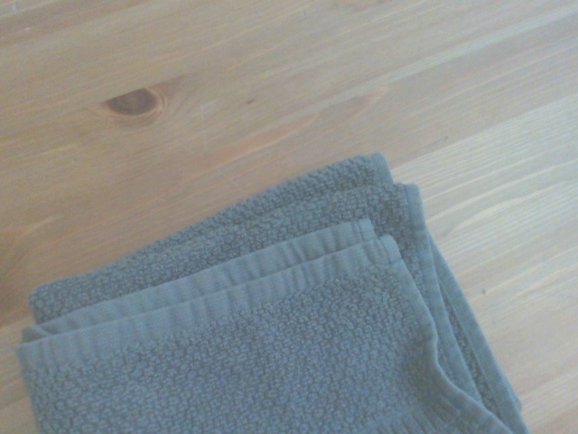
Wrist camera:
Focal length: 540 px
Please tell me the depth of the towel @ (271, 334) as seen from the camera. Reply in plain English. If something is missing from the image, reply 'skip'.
I'd say 26.5 centimetres.
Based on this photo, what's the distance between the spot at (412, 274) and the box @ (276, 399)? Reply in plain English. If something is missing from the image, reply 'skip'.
skip
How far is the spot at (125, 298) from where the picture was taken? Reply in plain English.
About 26.3 centimetres from the camera.
